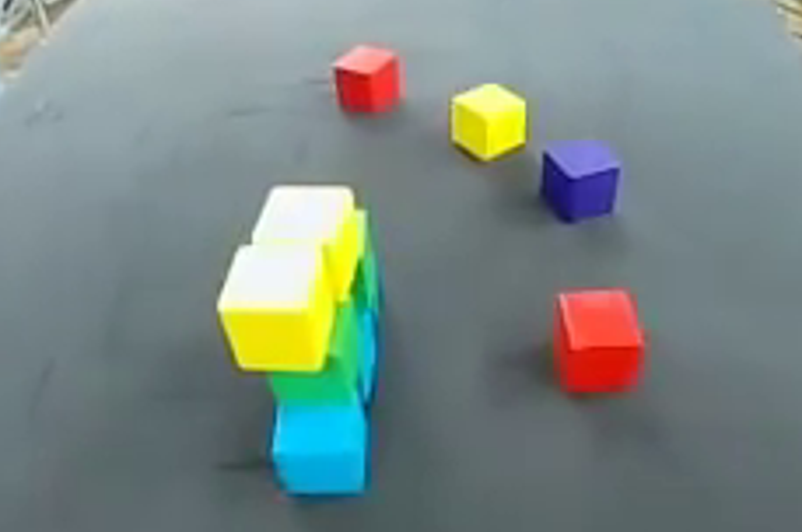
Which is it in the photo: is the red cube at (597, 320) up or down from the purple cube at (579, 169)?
down
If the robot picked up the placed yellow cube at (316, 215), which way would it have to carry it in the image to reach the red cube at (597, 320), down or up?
down
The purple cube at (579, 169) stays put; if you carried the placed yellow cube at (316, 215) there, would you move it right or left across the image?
right
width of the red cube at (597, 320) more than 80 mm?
no
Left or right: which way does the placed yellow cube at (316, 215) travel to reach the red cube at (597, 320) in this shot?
right
